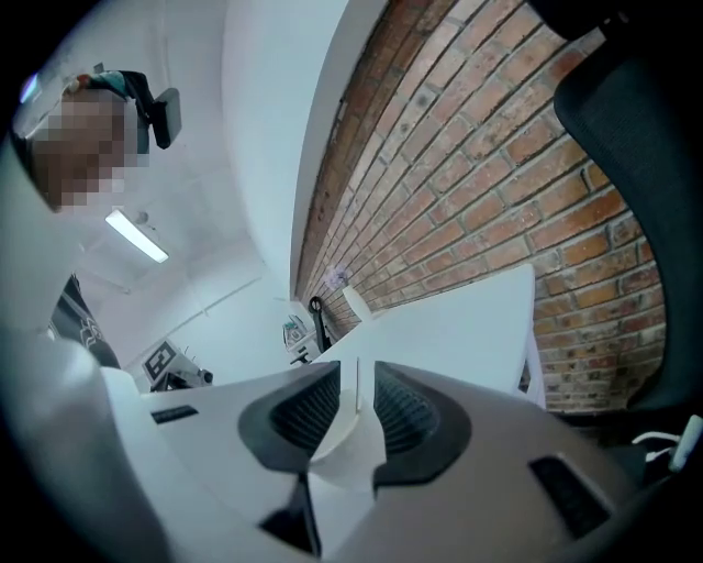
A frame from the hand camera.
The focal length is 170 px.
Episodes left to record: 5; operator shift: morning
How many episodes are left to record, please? There are 5 episodes left to record.
Is the spot at x=278, y=236 located more distant from the camera compared to the spot at x=214, y=249? no
Tell me the distance from the viewpoint to the point at x=460, y=319. (in cm) Answer in a sentence. The depth of the point at x=460, y=319 is 32.5 cm.
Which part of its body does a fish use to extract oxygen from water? A fish uses its gills to extract oxygen from water.
Find the distance between the point at x=460, y=319 and the spot at x=278, y=236. (in cm) Answer in a sentence. A string stretched from the point at x=460, y=319 to the spot at x=278, y=236 would measure 137.2 cm.
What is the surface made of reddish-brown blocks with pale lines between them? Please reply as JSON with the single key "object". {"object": "brick wall"}
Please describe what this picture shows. A wide-angle view from a gripper shows its dark ribbed fingers in front of a white surface, with a brick wall on the right and a person with a blurred face at the upper left.
Compute the depth of the spot at x=212, y=285 in camera coordinates. (in cm) Answer in a sentence. The distance between the lens and the spot at x=212, y=285 is 256.1 cm.
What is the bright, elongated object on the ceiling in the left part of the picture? A ceiling light.
